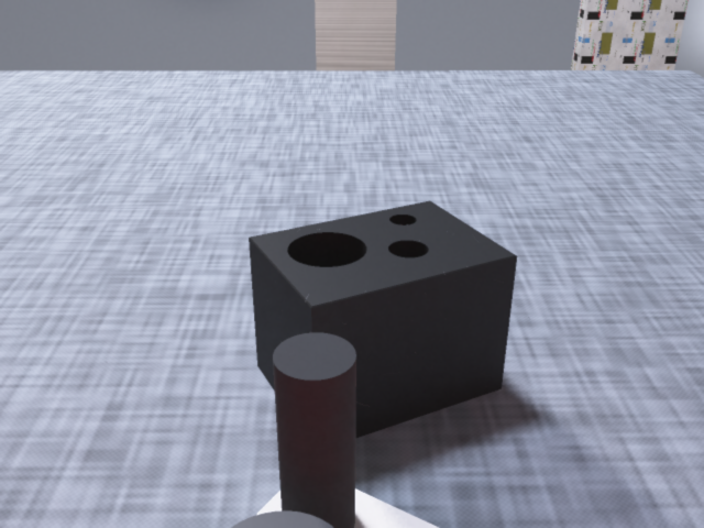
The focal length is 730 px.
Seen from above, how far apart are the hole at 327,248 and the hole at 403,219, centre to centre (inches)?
2 inches
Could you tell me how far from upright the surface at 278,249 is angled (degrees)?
90°
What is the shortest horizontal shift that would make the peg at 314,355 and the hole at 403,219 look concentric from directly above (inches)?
5 inches
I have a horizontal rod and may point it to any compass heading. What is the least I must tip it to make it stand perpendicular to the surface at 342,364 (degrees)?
89°
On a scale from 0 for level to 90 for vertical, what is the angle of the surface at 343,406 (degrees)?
90°
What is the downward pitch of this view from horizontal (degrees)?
27°
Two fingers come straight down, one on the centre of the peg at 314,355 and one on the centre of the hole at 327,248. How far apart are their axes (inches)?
4 inches
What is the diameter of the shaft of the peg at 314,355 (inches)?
1 inch
